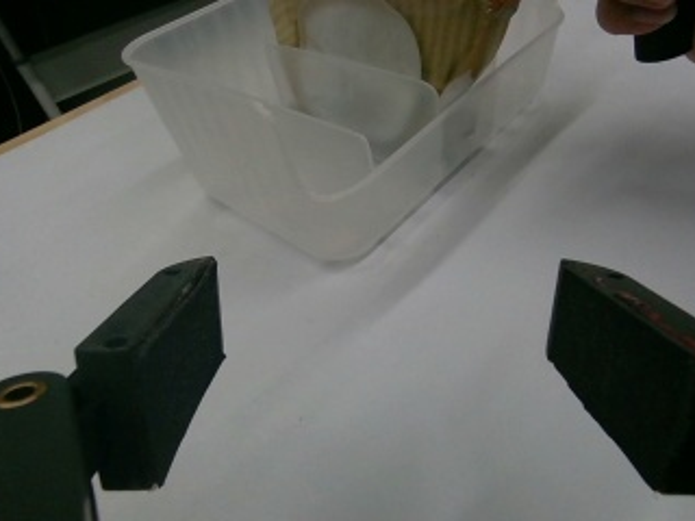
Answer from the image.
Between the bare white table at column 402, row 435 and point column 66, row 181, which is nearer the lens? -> the bare white table at column 402, row 435
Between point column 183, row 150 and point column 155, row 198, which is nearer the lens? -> point column 183, row 150
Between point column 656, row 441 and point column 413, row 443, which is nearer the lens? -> point column 656, row 441
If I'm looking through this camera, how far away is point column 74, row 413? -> about 6.0 cm
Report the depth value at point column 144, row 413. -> about 6.8 cm
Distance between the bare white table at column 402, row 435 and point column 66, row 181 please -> about 29.7 cm
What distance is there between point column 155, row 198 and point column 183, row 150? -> about 5.6 cm
